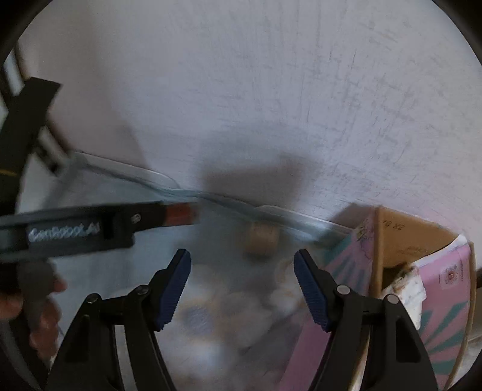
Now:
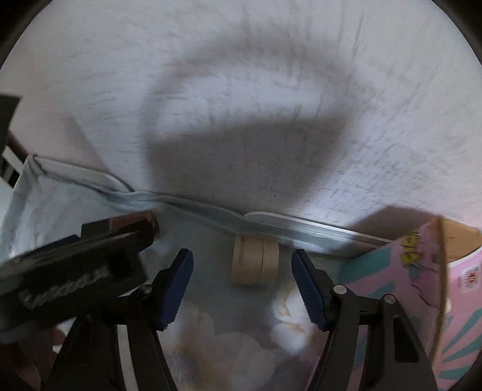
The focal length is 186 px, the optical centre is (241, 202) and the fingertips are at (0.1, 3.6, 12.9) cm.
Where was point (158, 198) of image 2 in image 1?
[199, 194]
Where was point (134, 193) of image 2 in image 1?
[180, 190]
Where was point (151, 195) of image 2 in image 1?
[193, 192]
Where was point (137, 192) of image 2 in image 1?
[183, 189]
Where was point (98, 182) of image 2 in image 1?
[149, 179]
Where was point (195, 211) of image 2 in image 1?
[224, 205]
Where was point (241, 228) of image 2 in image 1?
[255, 217]
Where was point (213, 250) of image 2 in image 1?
[234, 232]
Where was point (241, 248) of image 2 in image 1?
[253, 231]
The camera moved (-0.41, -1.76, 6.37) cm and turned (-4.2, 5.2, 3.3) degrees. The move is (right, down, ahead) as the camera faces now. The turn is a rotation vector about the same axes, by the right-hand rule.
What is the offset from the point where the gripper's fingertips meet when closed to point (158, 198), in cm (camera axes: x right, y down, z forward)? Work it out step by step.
Match in image 1: (199, 194)
Lens distortion: too large to triangulate
Depth ≈ 14.4 cm
Right of the camera ≈ -6.9 cm
Down from the camera ≈ -0.3 cm
Offset = (right, down, depth) - fingertips = (-6.9, -0.3, 14.4) - (0.1, 3.6, 12.9) = (-7.0, -3.9, 1.5) cm
Between the fingers? no
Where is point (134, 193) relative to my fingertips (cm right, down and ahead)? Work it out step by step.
Match in image 1: (180, 190)
Lens distortion: too large to triangulate
Depth ≈ 14.4 cm
Right of the camera ≈ -9.5 cm
Down from the camera ≈ -0.8 cm
Offset = (right, down, depth) - fingertips = (-9.5, -0.8, 14.4) - (0.1, 3.6, 12.9) = (-9.6, -4.4, 1.5) cm
Between the fingers? no
